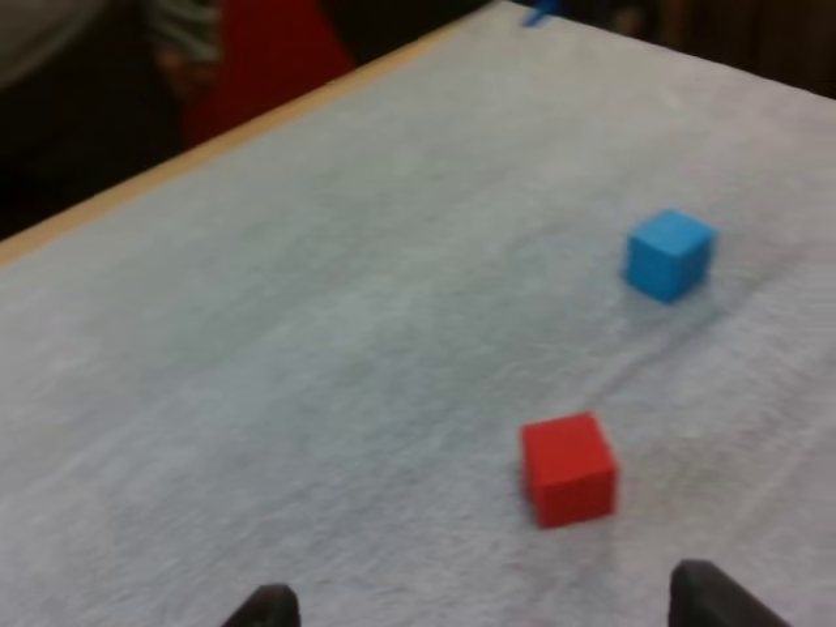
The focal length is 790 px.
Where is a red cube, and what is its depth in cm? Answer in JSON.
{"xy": [567, 456], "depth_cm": 36.0}
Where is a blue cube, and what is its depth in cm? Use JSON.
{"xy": [669, 247], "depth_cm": 44.1}
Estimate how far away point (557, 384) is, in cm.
42.0
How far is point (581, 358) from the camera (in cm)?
43.0
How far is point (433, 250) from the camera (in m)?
0.50
